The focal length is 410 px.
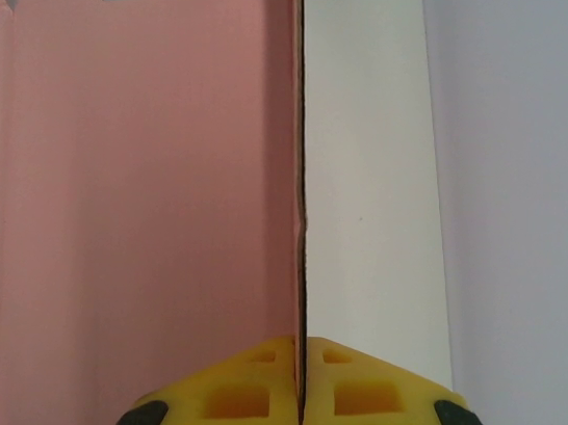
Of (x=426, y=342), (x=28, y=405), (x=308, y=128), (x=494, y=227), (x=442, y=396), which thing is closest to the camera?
(x=442, y=396)

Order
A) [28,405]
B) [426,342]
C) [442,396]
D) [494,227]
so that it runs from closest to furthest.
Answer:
1. [442,396]
2. [28,405]
3. [426,342]
4. [494,227]

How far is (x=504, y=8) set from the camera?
44.1cm

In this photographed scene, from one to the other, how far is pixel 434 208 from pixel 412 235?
65 mm

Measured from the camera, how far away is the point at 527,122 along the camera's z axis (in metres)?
0.430

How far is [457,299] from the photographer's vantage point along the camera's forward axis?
482 millimetres

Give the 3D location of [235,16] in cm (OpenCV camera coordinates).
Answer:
(-2.1, -8.5, 17.3)

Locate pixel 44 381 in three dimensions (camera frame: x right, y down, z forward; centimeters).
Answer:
(-9.2, 6.5, 15.9)

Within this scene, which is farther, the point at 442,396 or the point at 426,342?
the point at 426,342

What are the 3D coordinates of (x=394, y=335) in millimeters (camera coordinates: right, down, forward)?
(96, 106, 352)

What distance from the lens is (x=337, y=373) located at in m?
0.074

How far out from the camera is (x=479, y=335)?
476 millimetres

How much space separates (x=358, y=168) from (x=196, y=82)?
18.4cm

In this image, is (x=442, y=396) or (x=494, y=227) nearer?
(x=442, y=396)

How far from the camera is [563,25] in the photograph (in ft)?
1.324

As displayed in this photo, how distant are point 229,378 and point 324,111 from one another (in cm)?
24.6

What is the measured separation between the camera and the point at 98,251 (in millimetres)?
165

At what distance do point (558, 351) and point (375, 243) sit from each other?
0.260 m

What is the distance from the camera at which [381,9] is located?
1.225ft

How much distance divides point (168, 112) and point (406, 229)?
0.275m

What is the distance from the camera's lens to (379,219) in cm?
34.5

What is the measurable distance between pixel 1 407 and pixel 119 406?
0.144 feet

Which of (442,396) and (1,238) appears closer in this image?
(442,396)
